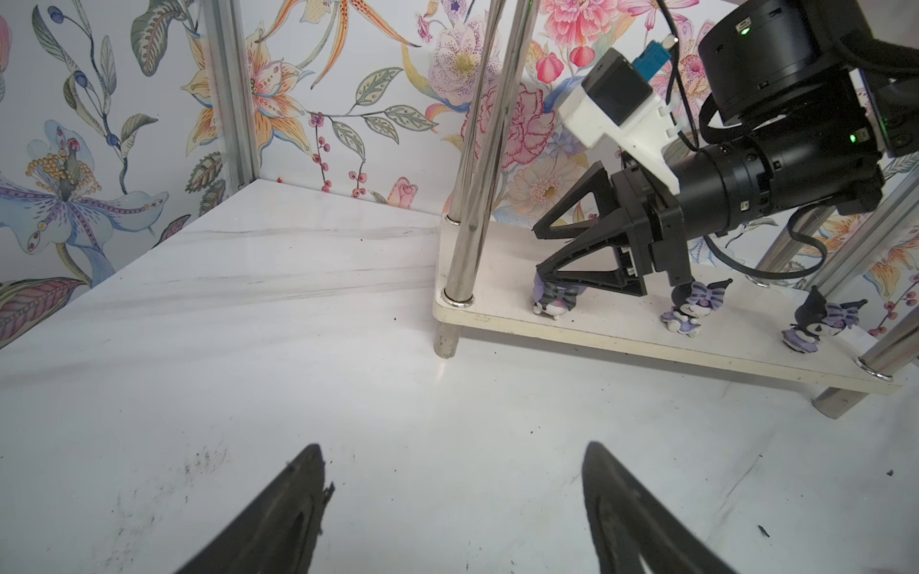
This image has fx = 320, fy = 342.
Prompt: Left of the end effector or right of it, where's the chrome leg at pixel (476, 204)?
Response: right

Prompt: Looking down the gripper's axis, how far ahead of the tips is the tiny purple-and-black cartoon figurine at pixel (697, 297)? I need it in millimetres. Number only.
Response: 196

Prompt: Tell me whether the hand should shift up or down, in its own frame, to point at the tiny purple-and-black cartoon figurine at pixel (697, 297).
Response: down

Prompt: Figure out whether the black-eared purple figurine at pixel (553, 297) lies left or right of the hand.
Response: right

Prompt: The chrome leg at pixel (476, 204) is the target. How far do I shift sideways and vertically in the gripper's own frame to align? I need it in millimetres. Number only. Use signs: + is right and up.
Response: (20, 26)

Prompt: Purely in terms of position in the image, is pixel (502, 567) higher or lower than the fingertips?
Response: lower

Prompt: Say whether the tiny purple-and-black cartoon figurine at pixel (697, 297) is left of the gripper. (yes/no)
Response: no

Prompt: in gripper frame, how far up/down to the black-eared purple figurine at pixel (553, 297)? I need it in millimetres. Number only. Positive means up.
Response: -54

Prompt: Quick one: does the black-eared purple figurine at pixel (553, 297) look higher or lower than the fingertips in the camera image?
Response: higher

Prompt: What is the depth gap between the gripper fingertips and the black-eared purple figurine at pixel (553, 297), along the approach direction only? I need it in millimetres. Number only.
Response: 185

